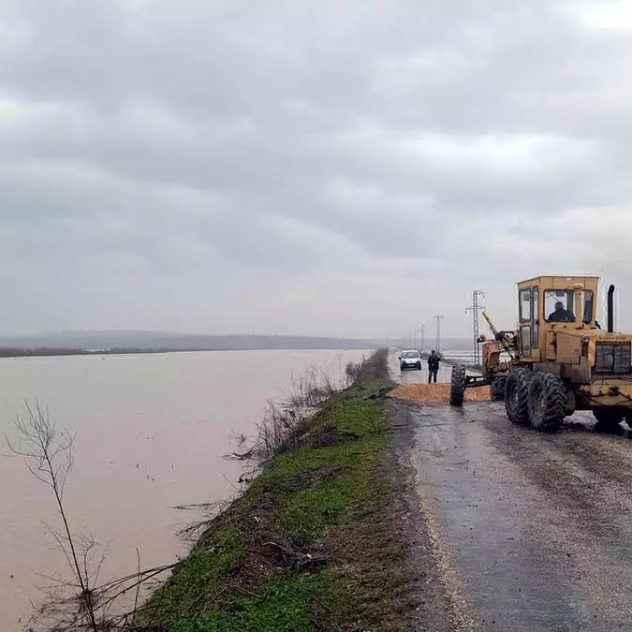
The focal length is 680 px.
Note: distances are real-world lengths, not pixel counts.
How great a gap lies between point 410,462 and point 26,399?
2675 cm

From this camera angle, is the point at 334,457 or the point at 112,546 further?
the point at 334,457

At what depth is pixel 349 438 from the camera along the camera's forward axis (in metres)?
15.4

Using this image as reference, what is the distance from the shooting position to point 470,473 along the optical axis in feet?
34.5

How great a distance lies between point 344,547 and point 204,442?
46.1 feet

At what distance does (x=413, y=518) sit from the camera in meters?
8.01

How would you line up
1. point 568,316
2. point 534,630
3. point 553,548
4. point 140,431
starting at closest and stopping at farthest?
point 534,630 → point 553,548 → point 568,316 → point 140,431

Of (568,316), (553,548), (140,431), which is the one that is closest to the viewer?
(553,548)

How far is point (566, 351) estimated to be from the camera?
14578mm

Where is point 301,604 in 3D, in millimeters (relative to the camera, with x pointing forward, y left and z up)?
(5789, 120, -2466)

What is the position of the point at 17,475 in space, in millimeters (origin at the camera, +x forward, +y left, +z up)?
(16125, 7113, -3791)

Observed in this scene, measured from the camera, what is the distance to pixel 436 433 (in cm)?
1499

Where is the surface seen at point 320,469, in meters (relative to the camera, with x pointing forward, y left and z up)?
(12.05, -0.08, -2.73)

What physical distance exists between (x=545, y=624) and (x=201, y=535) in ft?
21.4

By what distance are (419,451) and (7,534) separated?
7.47 meters

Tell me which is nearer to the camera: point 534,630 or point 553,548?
point 534,630

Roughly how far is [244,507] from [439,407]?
428 inches

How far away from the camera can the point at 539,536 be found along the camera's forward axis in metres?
7.07

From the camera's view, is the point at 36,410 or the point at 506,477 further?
the point at 36,410

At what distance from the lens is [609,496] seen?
336 inches

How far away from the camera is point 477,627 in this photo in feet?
16.4

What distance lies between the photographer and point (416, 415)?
1852 cm

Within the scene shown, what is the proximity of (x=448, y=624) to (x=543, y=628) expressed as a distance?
26.7 inches
